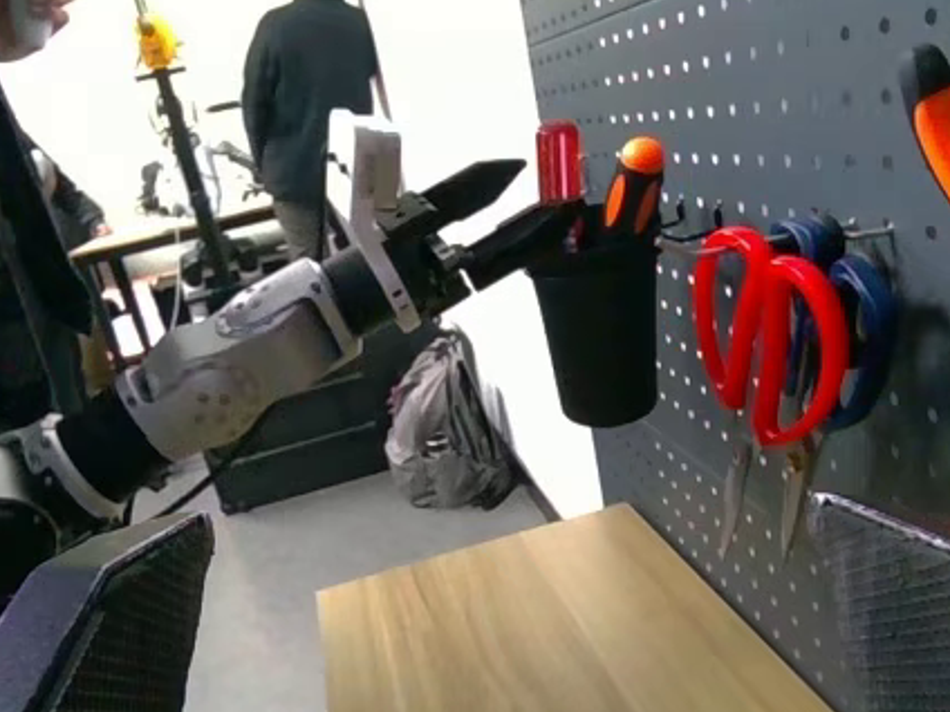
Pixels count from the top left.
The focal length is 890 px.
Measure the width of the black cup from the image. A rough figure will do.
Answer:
6 cm
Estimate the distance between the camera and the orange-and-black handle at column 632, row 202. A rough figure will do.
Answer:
43 cm
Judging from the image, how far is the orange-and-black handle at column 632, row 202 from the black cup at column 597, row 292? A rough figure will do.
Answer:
5 cm
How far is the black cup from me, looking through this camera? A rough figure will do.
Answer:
46 cm
